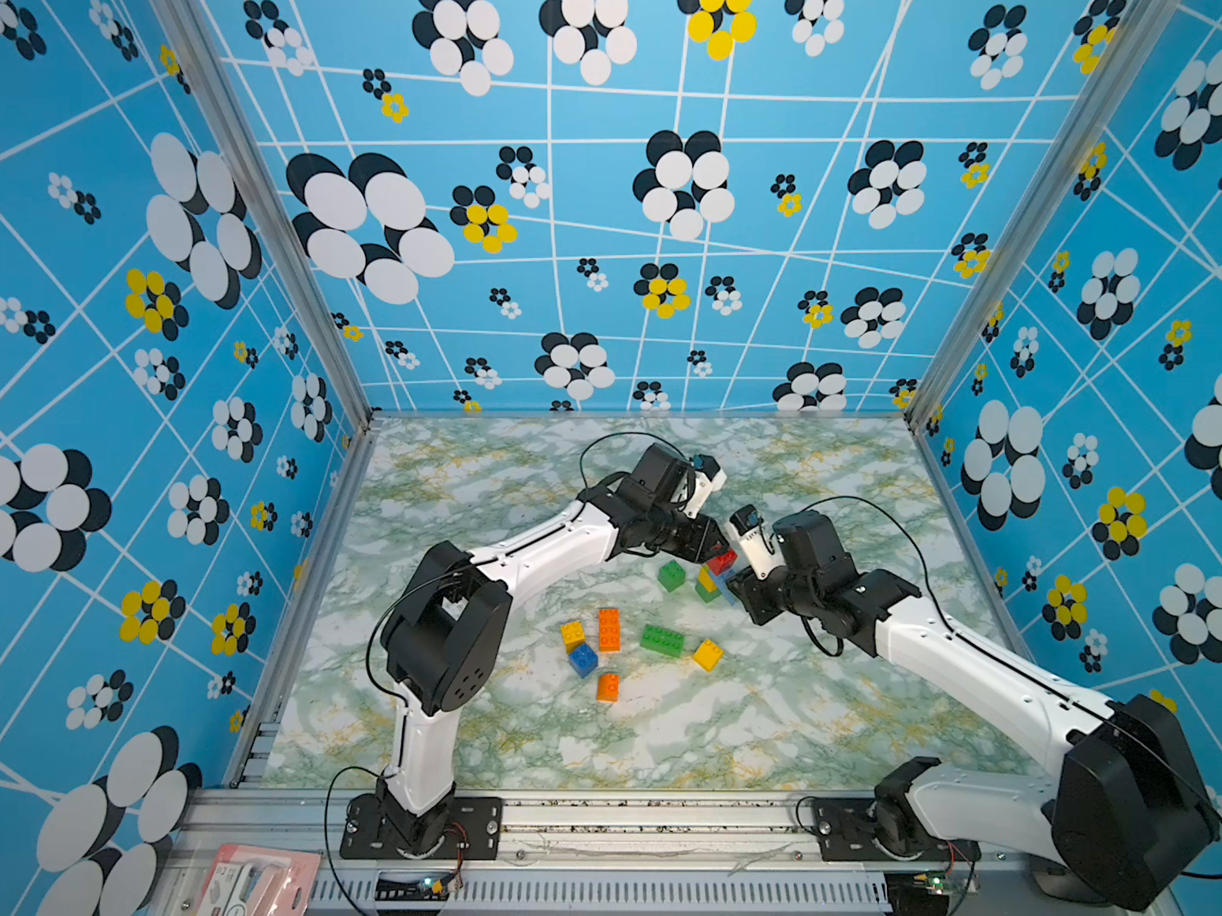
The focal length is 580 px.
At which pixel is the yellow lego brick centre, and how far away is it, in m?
(707, 656), 0.885 m
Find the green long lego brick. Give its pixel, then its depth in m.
(654, 638), 0.901 m
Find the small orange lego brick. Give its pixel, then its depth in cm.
(609, 686), 84.9 cm
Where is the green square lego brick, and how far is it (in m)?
(672, 575), 0.954 m
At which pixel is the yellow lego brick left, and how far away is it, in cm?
(572, 634), 88.8 cm
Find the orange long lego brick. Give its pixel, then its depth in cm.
(609, 622), 92.3 cm
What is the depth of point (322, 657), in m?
0.908
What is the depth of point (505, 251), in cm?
98.2
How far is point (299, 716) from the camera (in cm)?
85.0
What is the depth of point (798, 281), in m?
1.031
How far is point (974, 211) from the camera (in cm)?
92.6
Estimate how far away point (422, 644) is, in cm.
51.3
